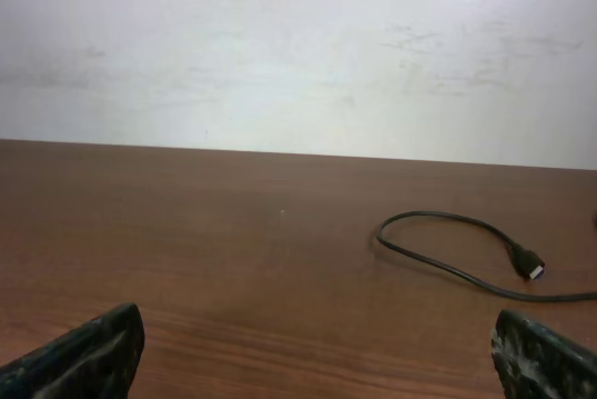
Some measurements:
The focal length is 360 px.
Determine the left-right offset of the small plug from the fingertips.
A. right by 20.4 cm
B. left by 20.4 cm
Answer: A. right by 20.4 cm
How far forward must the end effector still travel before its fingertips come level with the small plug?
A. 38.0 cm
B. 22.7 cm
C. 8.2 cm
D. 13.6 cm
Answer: B. 22.7 cm
